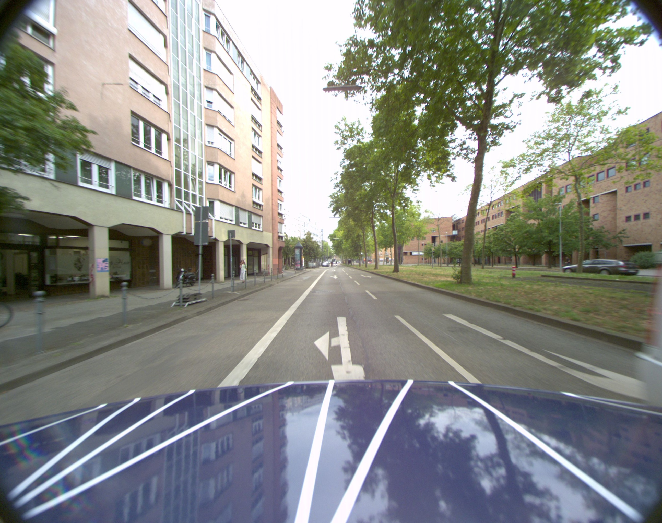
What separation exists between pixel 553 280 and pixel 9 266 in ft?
96.3

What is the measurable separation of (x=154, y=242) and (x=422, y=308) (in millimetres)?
16336

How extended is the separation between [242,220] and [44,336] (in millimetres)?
16021

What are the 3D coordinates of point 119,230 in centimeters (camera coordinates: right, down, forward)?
(-1122, -176, 1228)

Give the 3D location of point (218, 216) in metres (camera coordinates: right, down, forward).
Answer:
(-8.50, -3.54, 17.41)

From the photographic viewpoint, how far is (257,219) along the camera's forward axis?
75.1ft

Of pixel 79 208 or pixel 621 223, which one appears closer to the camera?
pixel 79 208

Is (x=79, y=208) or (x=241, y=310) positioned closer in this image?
(x=241, y=310)

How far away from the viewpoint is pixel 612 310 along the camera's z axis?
6.04 meters

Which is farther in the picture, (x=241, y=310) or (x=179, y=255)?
(x=179, y=255)

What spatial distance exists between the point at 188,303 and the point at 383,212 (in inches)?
1195

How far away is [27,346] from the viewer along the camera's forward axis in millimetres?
4689

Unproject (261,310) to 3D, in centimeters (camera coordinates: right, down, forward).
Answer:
(-255, 168, 842)

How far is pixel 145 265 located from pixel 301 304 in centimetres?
1149

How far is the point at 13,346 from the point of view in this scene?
15.7 feet

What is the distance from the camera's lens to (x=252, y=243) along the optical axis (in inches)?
893

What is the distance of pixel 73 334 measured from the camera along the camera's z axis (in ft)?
17.9

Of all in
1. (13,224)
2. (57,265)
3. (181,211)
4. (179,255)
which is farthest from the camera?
(179,255)

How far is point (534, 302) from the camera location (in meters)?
7.41

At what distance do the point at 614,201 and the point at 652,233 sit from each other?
28.5ft

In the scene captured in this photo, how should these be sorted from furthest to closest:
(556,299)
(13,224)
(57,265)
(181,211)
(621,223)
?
(621,223) > (181,211) > (57,265) > (13,224) > (556,299)

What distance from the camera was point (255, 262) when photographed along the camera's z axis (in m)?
27.6

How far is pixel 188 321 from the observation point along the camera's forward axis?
686 centimetres
